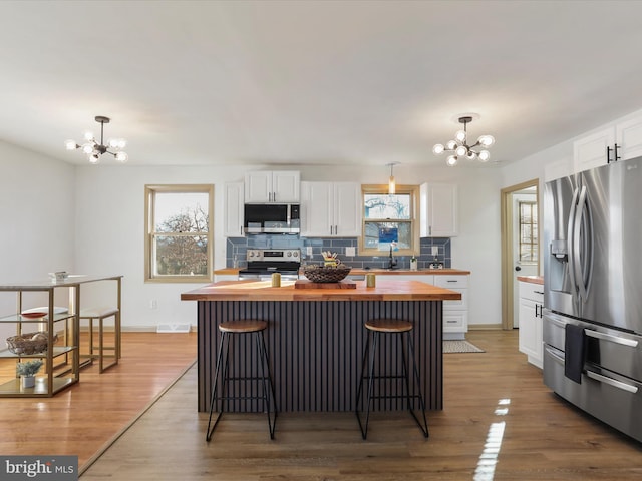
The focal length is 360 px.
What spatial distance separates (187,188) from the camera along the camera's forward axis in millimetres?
5543

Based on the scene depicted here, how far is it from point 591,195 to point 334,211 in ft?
10.5

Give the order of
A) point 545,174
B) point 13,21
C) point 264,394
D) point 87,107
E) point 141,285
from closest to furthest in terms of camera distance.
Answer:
point 13,21, point 264,394, point 87,107, point 545,174, point 141,285

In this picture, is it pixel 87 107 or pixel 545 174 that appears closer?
pixel 87 107

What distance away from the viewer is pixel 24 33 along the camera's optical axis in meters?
2.07

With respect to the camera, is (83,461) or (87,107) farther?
(87,107)

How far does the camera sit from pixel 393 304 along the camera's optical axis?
2.70 metres

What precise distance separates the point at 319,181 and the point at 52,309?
354cm

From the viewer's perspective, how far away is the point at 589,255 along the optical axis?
102 inches

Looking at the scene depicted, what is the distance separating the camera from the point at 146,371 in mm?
3648

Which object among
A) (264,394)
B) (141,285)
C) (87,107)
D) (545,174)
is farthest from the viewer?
(141,285)

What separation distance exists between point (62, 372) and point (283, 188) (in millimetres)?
3288

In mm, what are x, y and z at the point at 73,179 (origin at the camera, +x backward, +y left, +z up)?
(-5453, 3725, 914)

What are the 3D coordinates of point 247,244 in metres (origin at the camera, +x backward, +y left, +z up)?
(-5.50, 1.12, -0.05)

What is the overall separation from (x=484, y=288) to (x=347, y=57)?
14.4 ft

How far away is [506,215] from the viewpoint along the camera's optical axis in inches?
217

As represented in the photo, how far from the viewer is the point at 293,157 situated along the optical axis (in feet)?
16.6

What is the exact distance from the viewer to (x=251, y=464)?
6.76 feet

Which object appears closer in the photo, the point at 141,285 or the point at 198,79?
the point at 198,79

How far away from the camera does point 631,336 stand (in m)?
2.30

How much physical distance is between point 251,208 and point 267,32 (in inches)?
127

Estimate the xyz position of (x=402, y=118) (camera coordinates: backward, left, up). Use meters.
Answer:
(-3.44, -0.78, 1.16)

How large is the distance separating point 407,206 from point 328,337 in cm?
352
